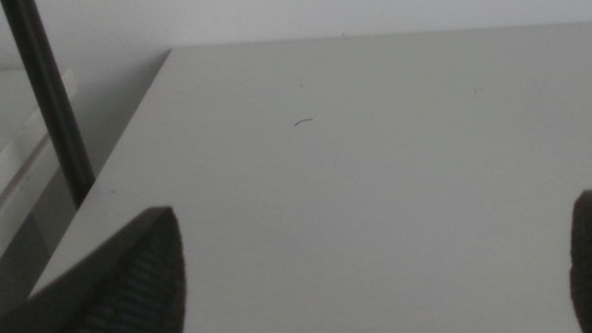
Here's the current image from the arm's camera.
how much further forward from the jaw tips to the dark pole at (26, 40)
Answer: 0.296 m
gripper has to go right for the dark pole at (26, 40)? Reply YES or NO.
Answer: NO
